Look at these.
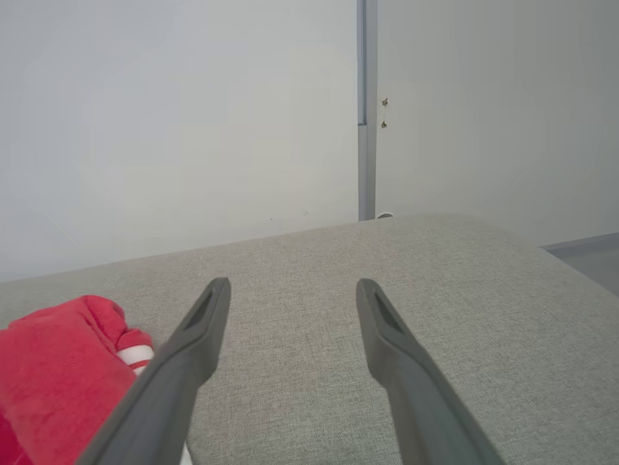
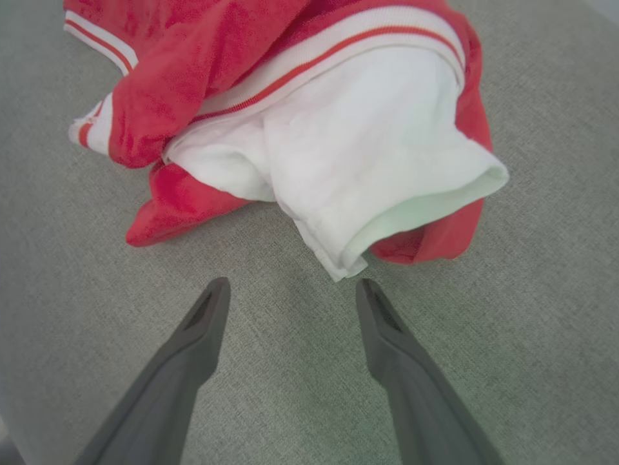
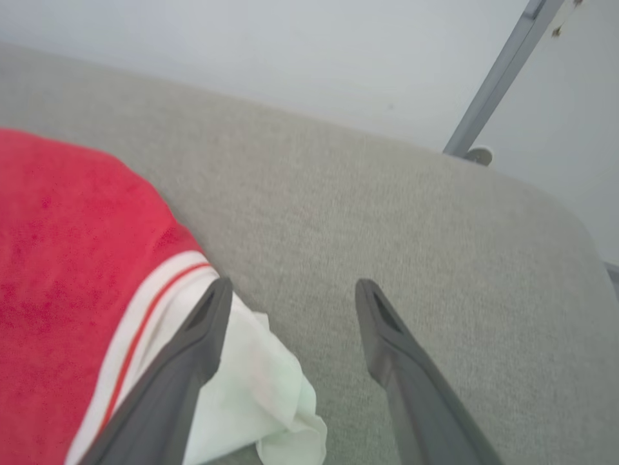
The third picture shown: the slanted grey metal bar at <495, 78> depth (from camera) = 17.0 inches
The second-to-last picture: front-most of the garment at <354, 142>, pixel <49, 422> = The garment at <354, 142>
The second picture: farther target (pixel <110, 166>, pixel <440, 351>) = Pixel <110, 166>
